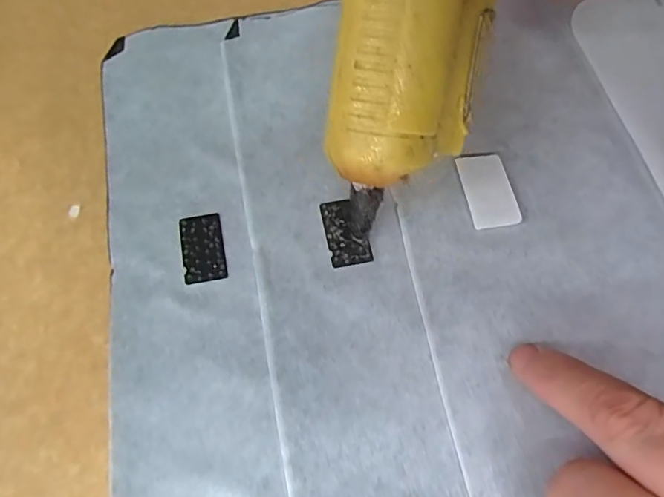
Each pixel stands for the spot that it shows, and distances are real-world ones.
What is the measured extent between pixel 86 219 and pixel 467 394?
0.162 m

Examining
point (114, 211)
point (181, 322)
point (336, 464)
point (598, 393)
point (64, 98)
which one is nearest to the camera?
point (598, 393)

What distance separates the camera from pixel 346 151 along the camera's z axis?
165mm

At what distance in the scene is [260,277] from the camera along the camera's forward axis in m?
0.187

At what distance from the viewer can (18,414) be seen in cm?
16.6

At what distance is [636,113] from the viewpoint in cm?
21.6

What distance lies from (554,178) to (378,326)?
97 mm

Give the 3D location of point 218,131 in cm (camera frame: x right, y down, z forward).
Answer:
(-5.0, -5.2, 22.0)

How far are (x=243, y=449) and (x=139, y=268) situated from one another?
7.9cm

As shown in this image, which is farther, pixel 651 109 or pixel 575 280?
pixel 651 109

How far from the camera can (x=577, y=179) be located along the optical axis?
20.2 centimetres

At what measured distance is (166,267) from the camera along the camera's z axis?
0.190 meters

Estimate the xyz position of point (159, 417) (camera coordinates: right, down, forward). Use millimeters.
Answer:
(-57, 56, 164)

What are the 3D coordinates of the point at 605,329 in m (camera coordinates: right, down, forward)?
(0.097, 0.029, 0.176)

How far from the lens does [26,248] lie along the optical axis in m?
0.195

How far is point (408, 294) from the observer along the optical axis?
0.184 metres

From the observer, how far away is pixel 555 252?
0.619 feet

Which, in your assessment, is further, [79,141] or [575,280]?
[79,141]

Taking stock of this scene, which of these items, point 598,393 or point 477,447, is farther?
point 477,447

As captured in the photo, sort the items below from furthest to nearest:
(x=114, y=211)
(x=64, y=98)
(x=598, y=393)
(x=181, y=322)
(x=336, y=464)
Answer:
(x=64, y=98) > (x=114, y=211) > (x=181, y=322) > (x=336, y=464) > (x=598, y=393)

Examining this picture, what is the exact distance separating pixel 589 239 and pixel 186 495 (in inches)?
6.64

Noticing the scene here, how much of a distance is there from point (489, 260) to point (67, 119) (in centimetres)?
19.3

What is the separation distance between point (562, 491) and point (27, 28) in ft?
0.979
